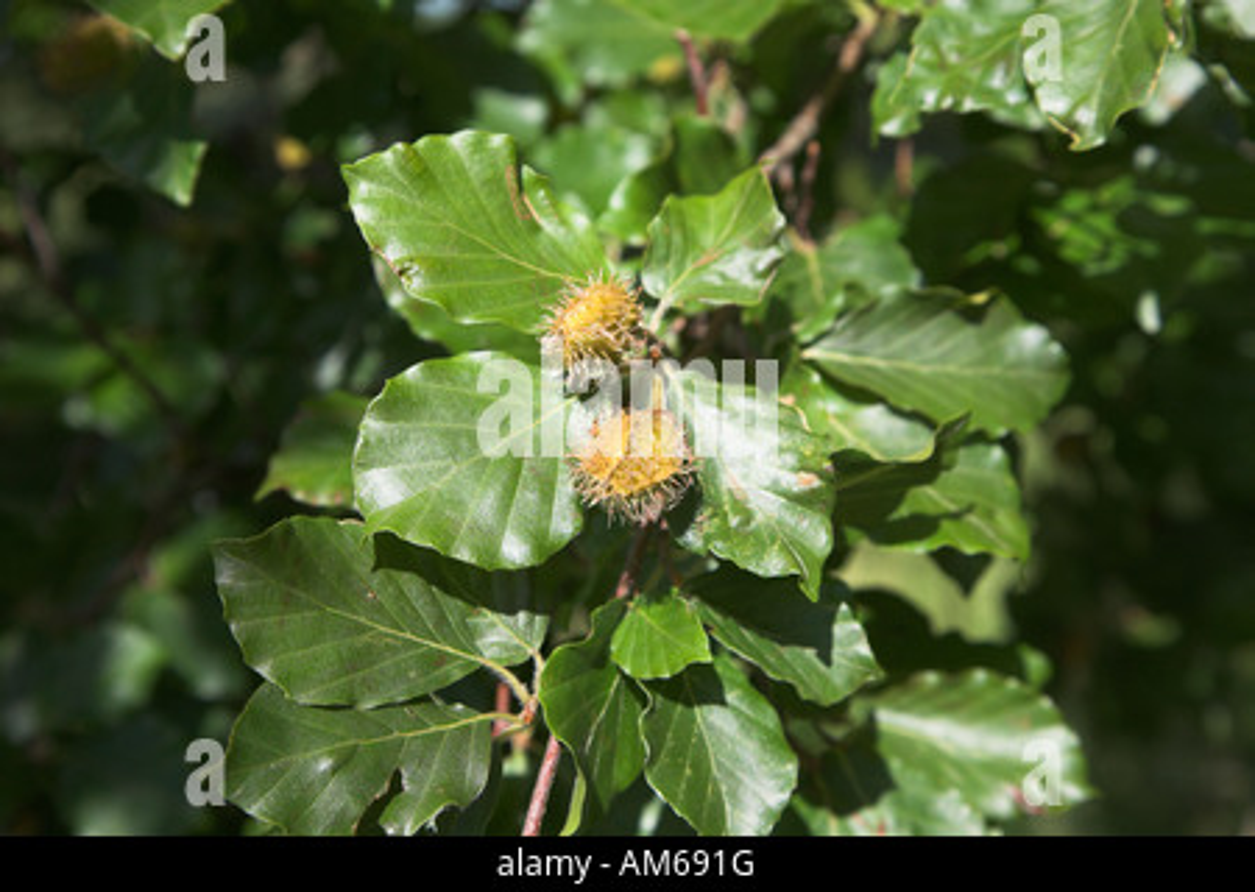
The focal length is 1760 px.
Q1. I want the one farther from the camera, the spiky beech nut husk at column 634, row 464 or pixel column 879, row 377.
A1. Pixel column 879, row 377, by depth.

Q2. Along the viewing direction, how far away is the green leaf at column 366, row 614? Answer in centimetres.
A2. The camera is 35.3 centimetres from the green leaf at column 366, row 614.

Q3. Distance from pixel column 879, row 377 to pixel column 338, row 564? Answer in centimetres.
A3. Around 12.5 centimetres.

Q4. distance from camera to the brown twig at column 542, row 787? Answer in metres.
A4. Its depth is about 0.343 metres.

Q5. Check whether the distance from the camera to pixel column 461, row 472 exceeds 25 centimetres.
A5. Yes.

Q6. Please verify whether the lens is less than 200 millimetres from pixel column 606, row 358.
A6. No.

